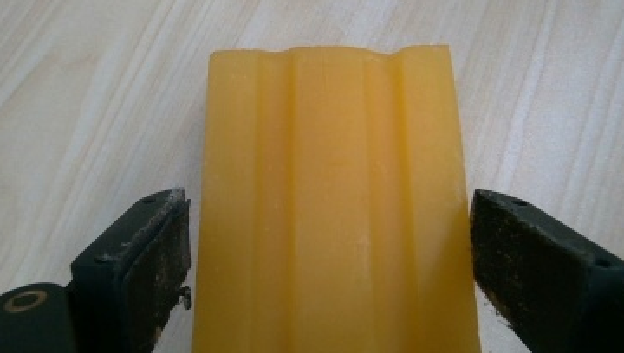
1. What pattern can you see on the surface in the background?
The pale surface has streaky lines that look like wood grain.
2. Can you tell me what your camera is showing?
A yellow-orange block with lengthwise ridges and grooves is between two dark gripper jaws, with a pale wood-grain surface behind it.
3. Distance of the point at x=271, y=191 from camera < 80 mm? (Y/N)
N
4. I need to know: is the yellow block near x=335, y=231 over 74 mm from the camera? (Y/N)
Y
5. checking depth order, the point at x=229, y=127 or the point at x=524, y=189 nearer the camera?
the point at x=229, y=127
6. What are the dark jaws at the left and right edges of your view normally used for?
They are normally used for gripping and holding objects.
